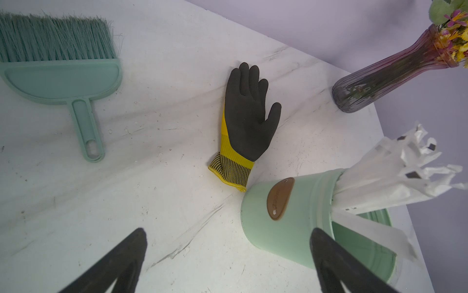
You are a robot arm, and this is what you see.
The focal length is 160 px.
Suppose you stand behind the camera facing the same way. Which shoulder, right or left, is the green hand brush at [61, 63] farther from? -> Right.
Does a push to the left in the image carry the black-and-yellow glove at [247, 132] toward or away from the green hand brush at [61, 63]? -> Toward.
